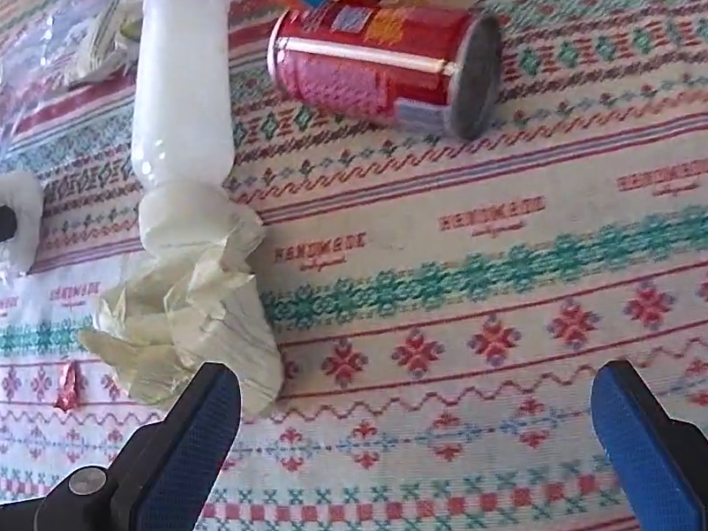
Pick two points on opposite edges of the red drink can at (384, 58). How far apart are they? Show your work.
Physical size: about 4.6 cm
Endpoints: (375, 122), (392, 4)
Size in pixels = sqrt((392 - 375)^2 + (122 - 4)^2) = 119 px
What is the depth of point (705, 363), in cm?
16.4
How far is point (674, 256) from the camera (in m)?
0.182
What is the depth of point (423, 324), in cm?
19.7
